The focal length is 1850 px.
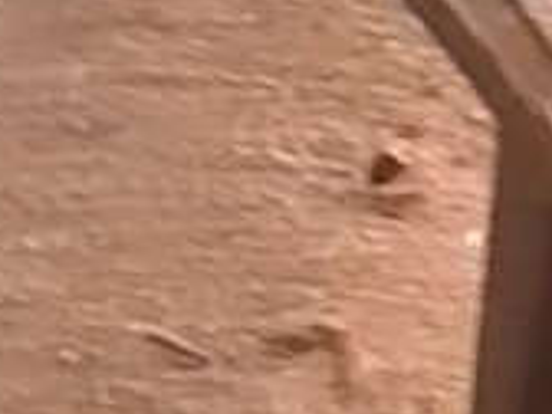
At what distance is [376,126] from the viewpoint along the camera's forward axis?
170.3 cm

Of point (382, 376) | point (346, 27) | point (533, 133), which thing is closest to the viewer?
point (533, 133)

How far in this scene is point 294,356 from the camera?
5.135ft

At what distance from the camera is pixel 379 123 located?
1.704m

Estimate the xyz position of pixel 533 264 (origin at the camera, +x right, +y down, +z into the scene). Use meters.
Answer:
(0.141, 0.031, 1.011)

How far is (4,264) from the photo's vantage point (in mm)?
1645

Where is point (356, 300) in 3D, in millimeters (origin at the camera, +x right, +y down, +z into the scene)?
(69, 80, 1591)

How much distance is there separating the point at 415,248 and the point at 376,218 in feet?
0.149

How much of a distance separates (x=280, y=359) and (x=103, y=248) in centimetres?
19.8

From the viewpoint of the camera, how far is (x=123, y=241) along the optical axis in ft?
5.420

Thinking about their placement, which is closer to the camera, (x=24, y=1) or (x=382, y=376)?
(x=382, y=376)

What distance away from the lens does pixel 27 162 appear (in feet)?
5.569

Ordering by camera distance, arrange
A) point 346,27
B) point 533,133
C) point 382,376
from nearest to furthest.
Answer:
1. point 533,133
2. point 382,376
3. point 346,27

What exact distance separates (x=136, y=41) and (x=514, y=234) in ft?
2.659

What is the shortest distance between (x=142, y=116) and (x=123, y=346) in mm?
245

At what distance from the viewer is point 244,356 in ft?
5.155

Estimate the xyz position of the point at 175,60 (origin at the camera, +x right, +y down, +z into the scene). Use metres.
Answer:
(-0.092, -0.136, 1.760)

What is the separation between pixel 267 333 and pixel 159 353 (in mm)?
93

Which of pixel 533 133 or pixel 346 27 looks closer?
pixel 533 133

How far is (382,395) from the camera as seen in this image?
153.5cm

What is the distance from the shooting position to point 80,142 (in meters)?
1.709

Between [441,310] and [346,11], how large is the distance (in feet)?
1.125
